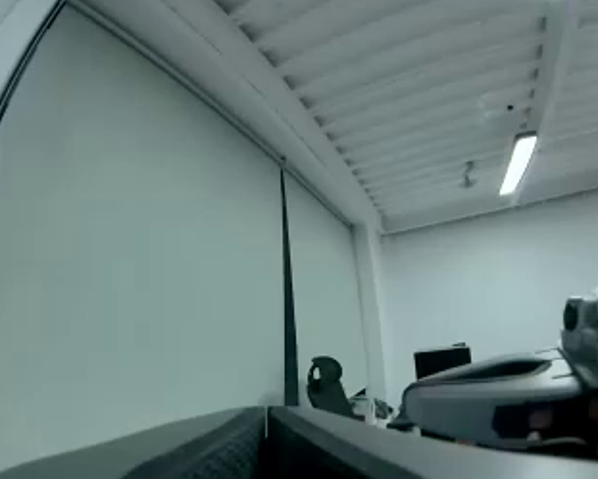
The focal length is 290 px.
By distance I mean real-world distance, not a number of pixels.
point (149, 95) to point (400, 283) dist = 4.0 meters
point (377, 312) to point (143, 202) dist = 3.0 meters
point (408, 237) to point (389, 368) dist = 2.0 meters
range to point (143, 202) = 1.1 meters
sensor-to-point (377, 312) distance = 3.3 meters
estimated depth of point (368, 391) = 3.0 meters
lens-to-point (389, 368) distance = 3.3 meters
